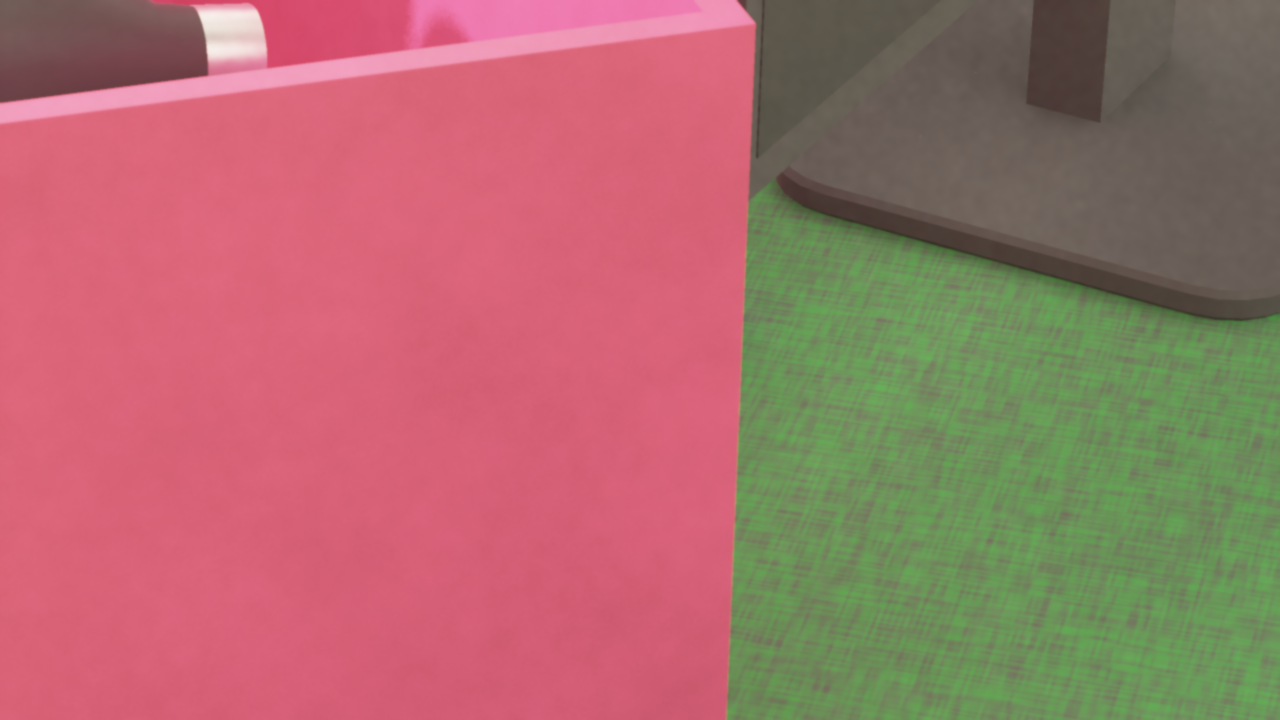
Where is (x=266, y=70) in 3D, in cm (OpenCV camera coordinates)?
(-8.0, -6.2, 104.0)

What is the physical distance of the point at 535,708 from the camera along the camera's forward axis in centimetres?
113.7

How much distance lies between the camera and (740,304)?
3.613 feet

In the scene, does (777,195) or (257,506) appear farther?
(777,195)

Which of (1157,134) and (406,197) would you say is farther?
(1157,134)

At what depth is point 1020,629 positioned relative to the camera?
1262mm

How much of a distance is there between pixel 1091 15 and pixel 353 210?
0.47 m

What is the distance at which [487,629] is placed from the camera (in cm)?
112.1

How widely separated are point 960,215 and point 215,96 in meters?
0.45

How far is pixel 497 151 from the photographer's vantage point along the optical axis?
1.06m

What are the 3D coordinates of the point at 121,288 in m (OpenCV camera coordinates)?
(-0.111, -0.015, 1.045)

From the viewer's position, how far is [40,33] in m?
1.22

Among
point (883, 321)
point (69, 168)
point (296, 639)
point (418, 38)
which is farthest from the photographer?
point (883, 321)

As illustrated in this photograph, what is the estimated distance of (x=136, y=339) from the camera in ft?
3.45

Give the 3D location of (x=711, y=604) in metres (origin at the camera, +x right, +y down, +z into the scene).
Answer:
(0.017, 0.057, 1.140)

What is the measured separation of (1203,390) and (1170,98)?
0.536ft

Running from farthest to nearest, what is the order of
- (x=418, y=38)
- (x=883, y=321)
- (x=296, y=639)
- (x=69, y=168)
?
(x=883, y=321), (x=418, y=38), (x=296, y=639), (x=69, y=168)

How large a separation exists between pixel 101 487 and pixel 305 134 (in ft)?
0.30

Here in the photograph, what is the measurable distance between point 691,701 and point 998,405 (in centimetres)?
23.8

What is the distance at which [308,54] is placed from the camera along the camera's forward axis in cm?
140.9

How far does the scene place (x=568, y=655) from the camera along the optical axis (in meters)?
1.13

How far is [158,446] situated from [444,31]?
23.4 cm
